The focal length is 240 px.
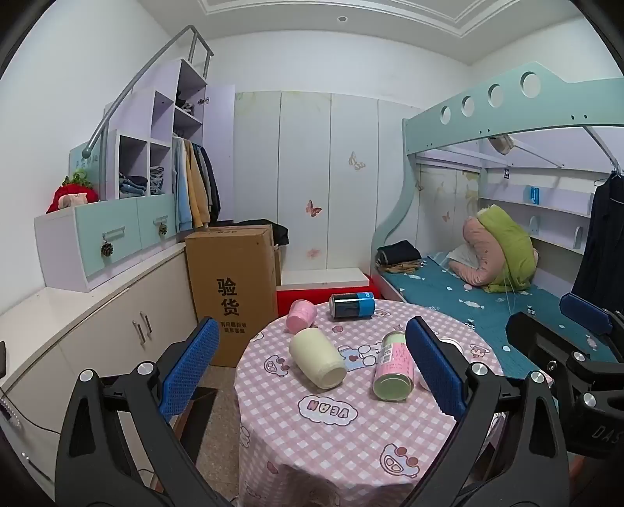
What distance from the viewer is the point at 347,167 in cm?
178.2

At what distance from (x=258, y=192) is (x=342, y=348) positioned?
1.517 m

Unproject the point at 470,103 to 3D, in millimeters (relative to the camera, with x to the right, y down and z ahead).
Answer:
(891, -837, 937)

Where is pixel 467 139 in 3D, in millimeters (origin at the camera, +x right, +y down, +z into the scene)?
(830, -601, 982)

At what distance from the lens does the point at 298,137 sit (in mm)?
1691

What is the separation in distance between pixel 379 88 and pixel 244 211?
1.543 meters

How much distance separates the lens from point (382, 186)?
1840mm

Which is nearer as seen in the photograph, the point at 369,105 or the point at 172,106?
the point at 172,106

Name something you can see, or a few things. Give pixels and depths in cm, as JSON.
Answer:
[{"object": "cardboard box", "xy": [230, 289], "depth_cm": 118.2}, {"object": "blue-and-black can", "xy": [352, 305], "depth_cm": 58.6}, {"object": "pink checked cloth", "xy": [312, 441], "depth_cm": 26.1}, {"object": "pink-and-green can", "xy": [393, 371], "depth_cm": 32.2}, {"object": "bunk bed", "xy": [488, 296], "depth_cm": 121.6}, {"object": "pink cup", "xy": [300, 316], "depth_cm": 53.5}]

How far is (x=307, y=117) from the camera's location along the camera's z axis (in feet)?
5.433

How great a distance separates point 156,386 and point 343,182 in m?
1.864

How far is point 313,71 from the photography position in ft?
5.130

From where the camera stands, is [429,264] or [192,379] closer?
[192,379]

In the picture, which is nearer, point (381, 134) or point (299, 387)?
point (299, 387)

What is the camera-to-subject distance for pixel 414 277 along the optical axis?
160.6cm

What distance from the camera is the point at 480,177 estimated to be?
184.6 cm

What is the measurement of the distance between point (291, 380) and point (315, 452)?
0.163 metres

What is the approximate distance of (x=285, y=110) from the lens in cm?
162.5
